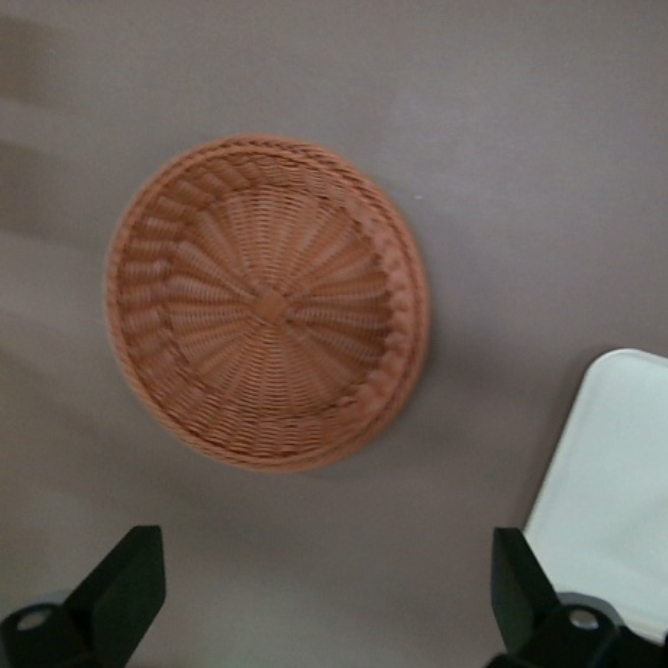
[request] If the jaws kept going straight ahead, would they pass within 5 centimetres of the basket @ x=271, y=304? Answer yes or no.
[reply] No
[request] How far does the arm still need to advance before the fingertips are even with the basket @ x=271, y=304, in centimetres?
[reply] 37.4 centimetres
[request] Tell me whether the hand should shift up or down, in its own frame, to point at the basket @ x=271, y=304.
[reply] Up
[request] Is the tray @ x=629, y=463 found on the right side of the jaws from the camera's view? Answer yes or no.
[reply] Yes
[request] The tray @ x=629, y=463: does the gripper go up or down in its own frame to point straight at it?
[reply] Down
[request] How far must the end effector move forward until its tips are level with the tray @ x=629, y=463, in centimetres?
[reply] 34.3 centimetres
